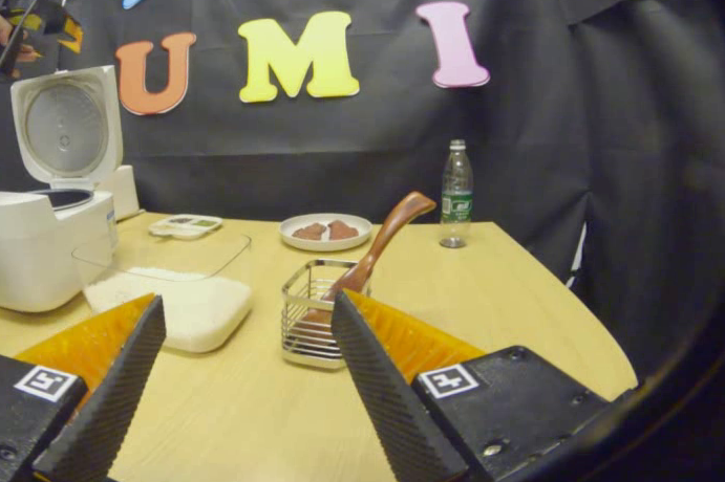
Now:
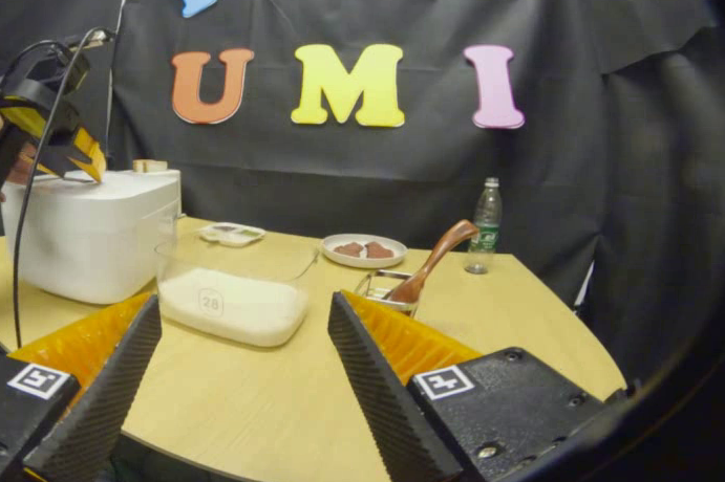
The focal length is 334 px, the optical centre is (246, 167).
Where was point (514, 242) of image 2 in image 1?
[494, 208]
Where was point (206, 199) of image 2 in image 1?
[162, 192]
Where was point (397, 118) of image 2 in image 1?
[351, 87]
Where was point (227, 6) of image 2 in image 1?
out of view
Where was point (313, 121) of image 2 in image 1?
[263, 98]
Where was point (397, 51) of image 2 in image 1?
[344, 17]
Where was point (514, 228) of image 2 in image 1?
[492, 193]
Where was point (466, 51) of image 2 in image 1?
[418, 10]
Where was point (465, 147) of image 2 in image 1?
[428, 109]
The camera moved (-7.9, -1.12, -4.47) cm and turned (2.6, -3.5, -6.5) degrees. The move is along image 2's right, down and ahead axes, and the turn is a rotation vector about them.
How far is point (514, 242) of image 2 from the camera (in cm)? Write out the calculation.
In image 1: (494, 208)
Lens distortion: too large to triangulate
Depth ~ 74.9 cm
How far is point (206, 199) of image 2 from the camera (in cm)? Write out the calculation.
In image 1: (162, 192)
Lens distortion: small
Corrected for the turn = (162, 192) rotated by (-2.6, 3.5, 6.5) degrees = (180, 198)
Shift in x = 180 - 206 = -26 px
Pixels from centre = 180 - 246 = -66 px
Depth = (focal length * move right - pixels from centre * move ahead) / shift = (334 * (-7.9) - (-66) * (-4.47)) / (-26) = (-2638.6 - 295.02) / (-26) = -2933.62 / (-26) = 112.8 cm
